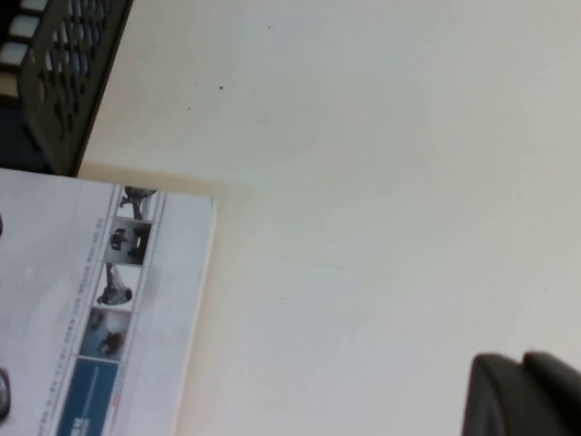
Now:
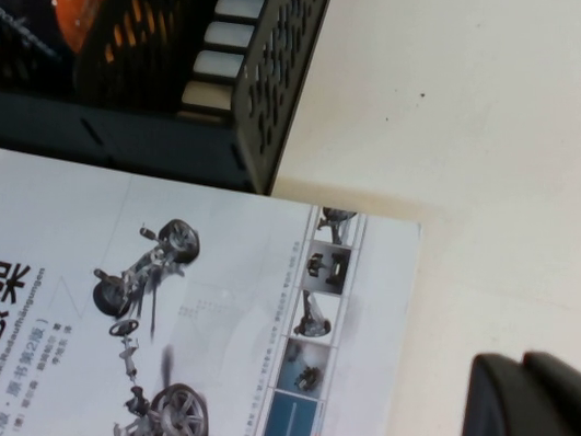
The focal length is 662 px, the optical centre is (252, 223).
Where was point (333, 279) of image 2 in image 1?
[134, 252]
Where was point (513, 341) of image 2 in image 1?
[294, 299]
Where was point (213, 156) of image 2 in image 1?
[11, 136]
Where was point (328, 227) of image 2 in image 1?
[130, 204]
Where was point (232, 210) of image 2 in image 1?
[36, 192]
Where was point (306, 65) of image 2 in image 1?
[111, 58]
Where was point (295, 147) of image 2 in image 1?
[102, 134]
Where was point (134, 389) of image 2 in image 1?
out of view
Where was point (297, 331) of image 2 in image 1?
[99, 301]
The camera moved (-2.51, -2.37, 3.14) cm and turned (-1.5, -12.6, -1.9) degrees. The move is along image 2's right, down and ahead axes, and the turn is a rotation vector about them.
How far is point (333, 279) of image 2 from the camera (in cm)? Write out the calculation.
Same point in image 1: (134, 252)
Lens distortion: small
Without the rotation = (134, 252) rotated by (1.5, 12.6, 1.9) degrees = (280, 233)
Parallax in x = 280 − 333 = -53 px
Pixels from centre = 280 − 252 = 28 px
Depth = (focal length × move right − pixels from centre × move ahead) ÷ parallax = (662 × (-2.51) − 28 × 3.14) ÷ (-53) = (-1661.62 − 87.92) ÷ (-53) = -1749.54 ÷ (-53) = 33.0 cm
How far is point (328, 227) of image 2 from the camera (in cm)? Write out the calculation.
Same point in image 1: (130, 204)
Lens distortion: small
Without the rotation = (130, 204) rotated by (1.5, 12.6, 1.9) degrees = (278, 185)
Parallax in x = 278 − 328 = -50 px
Pixels from centre = 278 − 252 = 26 px
Depth = (focal length × move right − pixels from centre × move ahead) ÷ parallax = (662 × (-2.51) − 26 × 3.14) ÷ (-50) = (-1661.62 − 81.64) ÷ (-50) = -1743.26 ÷ (-50) = 34.9 cm
